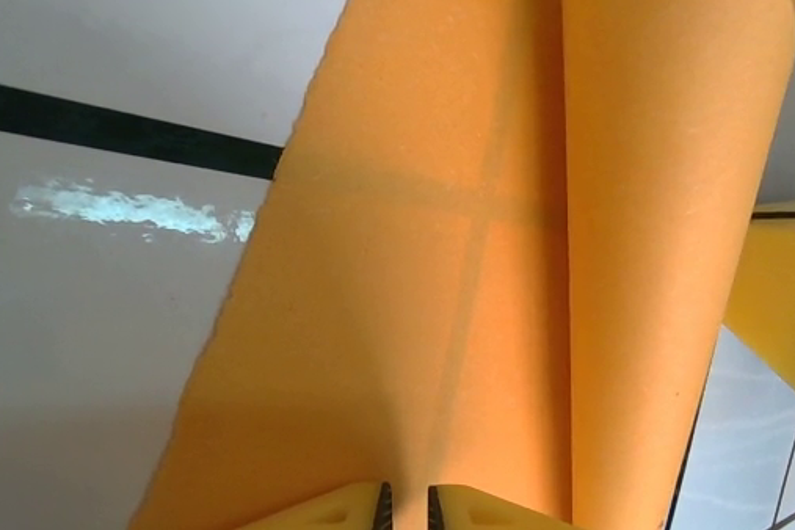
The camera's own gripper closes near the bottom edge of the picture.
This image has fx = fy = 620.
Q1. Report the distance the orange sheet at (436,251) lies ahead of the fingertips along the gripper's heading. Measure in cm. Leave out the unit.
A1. 1.5

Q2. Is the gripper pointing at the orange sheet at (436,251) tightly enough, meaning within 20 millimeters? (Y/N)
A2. N

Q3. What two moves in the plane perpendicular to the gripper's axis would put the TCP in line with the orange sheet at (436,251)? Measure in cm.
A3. right 0.4, up 3.6

